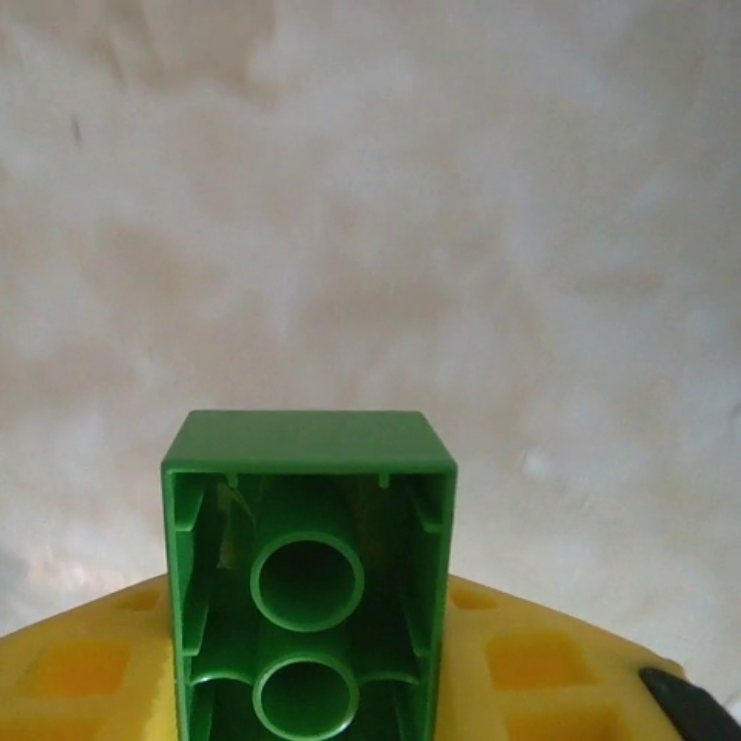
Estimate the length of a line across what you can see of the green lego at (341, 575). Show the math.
True size ≈ 3.3 cm
Edges: (170, 575), (445, 575)
Size in the image = 445 - 170 = 275 px
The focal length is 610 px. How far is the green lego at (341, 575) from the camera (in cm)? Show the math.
Distance = focal length * true size / size in the image = 610 * 3.3 / 275 = 7.3 cm
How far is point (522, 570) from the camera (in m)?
0.148
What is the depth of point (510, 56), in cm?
13.7
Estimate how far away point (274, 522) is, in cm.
8.0
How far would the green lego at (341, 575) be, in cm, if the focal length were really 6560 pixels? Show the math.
Distance = focal length * true size / size in the image = 6560 * 3.3 / 275 = 78.7 cm
